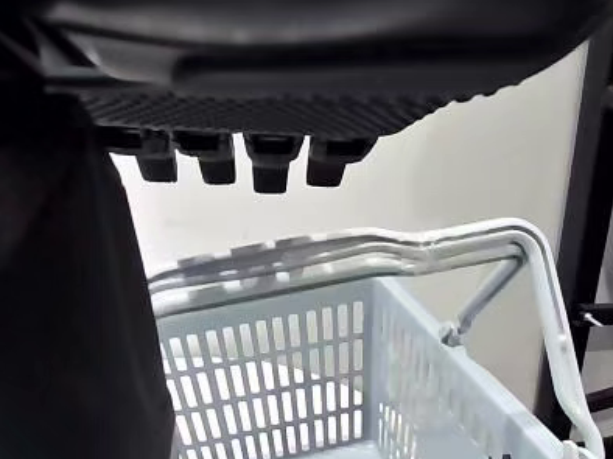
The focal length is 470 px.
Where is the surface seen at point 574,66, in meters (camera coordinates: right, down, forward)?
(0.348, -0.213, 0.611)

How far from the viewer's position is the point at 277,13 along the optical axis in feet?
0.168

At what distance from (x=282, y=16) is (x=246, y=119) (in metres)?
0.029

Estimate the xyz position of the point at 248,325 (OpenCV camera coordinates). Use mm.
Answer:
(-53, 86, 424)

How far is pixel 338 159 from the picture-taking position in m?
0.123

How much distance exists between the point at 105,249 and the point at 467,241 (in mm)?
214

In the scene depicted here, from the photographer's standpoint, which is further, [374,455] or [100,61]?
[374,455]

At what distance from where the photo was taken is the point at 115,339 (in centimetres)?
6.9

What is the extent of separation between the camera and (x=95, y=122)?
6.8 centimetres

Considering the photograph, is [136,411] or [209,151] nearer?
[136,411]

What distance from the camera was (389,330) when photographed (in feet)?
1.356

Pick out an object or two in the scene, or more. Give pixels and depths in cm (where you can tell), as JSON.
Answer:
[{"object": "basket", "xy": [310, 360], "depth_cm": 45.3}, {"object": "folded handle", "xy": [402, 245]}]

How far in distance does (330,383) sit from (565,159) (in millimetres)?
466

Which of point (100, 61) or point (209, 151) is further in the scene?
point (209, 151)

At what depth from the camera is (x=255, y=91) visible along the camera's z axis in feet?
0.208

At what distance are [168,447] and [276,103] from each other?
6.3 centimetres

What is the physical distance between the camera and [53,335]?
6.0 centimetres

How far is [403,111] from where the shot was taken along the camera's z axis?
7.7cm
